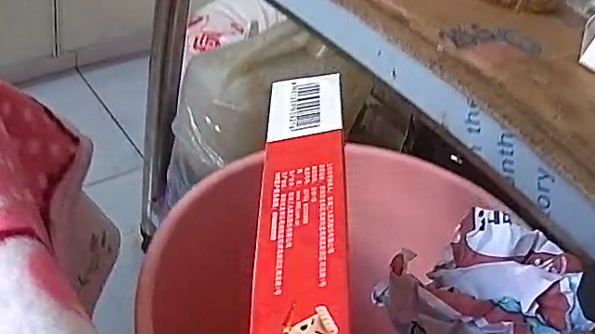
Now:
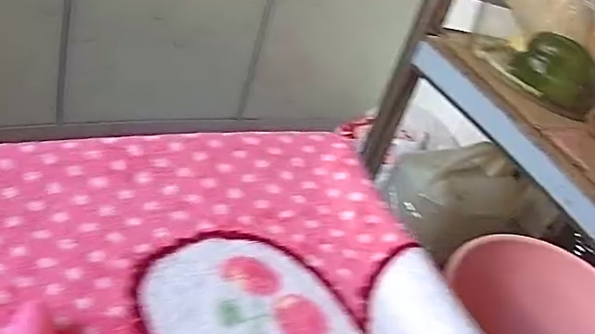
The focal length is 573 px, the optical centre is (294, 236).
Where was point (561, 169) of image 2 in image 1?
[373, 27]
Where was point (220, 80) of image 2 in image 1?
[23, 18]
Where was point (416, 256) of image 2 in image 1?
[6, 255]
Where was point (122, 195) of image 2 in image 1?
out of view
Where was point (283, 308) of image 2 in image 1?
out of view
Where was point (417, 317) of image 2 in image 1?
out of view
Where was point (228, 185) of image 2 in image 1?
out of view
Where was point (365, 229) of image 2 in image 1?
out of view
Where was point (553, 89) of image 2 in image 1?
out of view
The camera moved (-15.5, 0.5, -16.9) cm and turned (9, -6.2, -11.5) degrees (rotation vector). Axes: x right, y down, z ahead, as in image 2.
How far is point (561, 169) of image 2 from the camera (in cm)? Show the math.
Match in image 1: (373, 27)
Lens distortion: too large to triangulate
Depth ≈ 51.6 cm
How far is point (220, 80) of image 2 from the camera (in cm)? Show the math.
Match in image 1: (23, 18)
Lens distortion: too large to triangulate
Depth ≈ 115.5 cm
